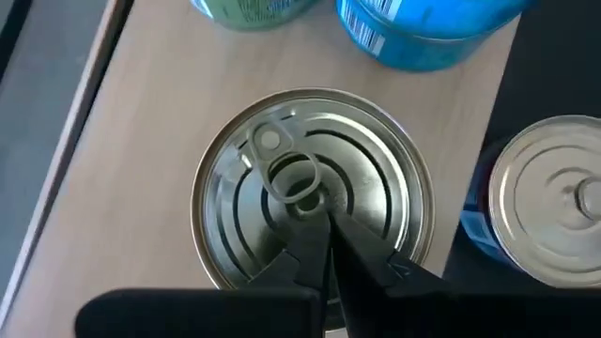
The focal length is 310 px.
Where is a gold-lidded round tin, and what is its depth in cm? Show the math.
Position in the image: (374, 177)
Opposite edges: (191, 198), (425, 167)
Apparent size = √((425 - 191)² + (198 - 167)²) = 236 px
Physical size ≈ 9.4 cm
Depth = focal length × physical size / apparent size = 310 × 9.4 / 236 = 12.3 cm
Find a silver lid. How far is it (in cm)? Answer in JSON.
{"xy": [546, 181], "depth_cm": 14.6}
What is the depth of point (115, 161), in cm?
15.4
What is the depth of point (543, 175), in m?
0.146
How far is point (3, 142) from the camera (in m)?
1.027
